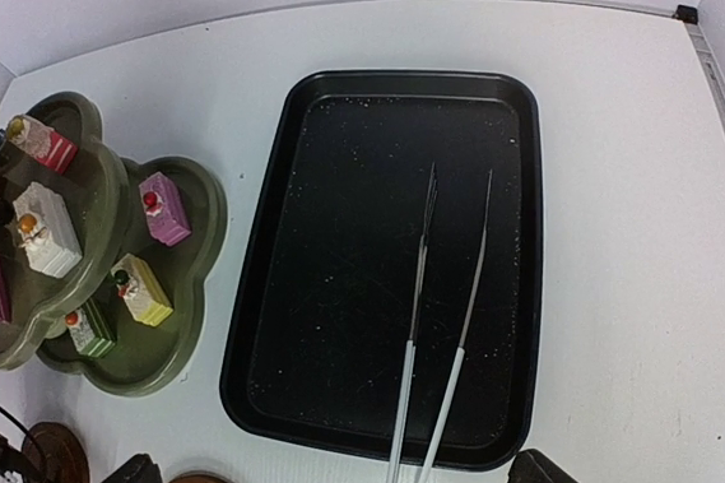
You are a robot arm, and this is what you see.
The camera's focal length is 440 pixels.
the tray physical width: 24.1 centimetres.
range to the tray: 38.5 centimetres.
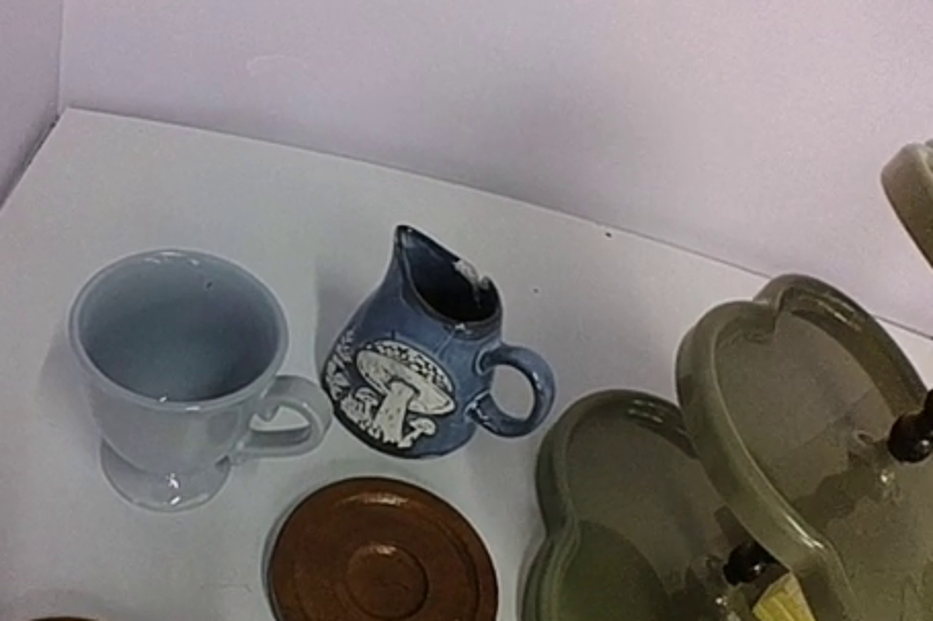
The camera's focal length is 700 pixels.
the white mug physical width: 8.1 centimetres.
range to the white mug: 32.3 centimetres.
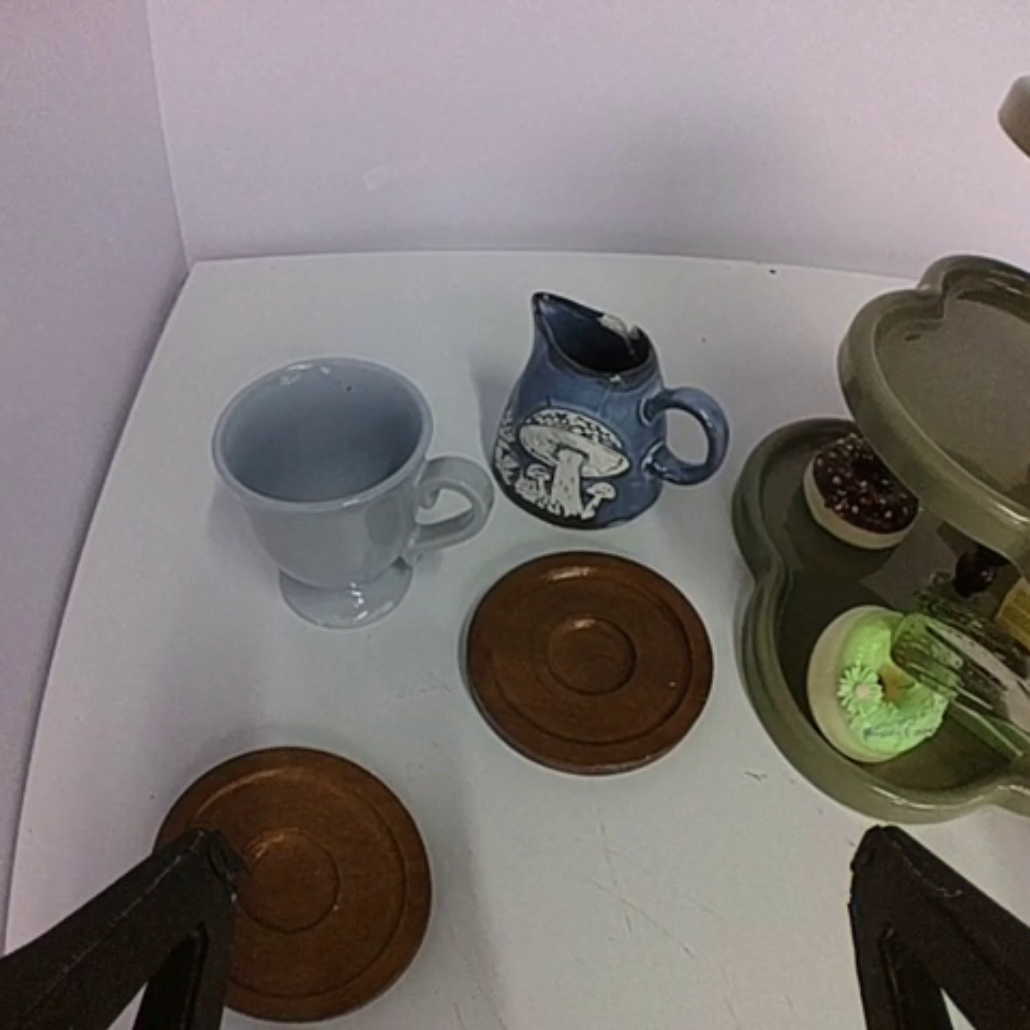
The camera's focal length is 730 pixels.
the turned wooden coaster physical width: 11.0 centimetres.
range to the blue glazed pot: 34.4 centimetres.
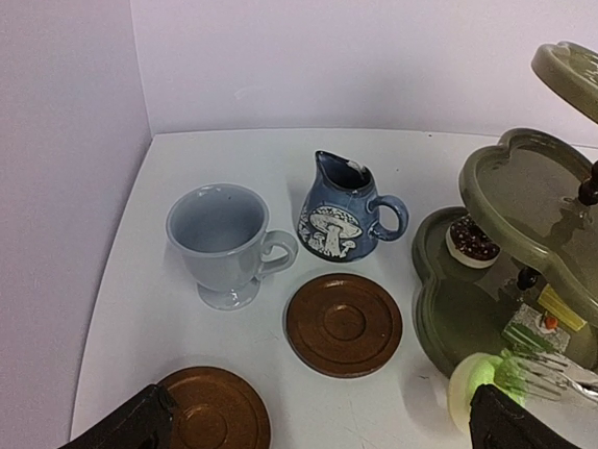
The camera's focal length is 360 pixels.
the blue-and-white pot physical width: 10.9 centimetres.
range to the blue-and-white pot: 35.2 centimetres.
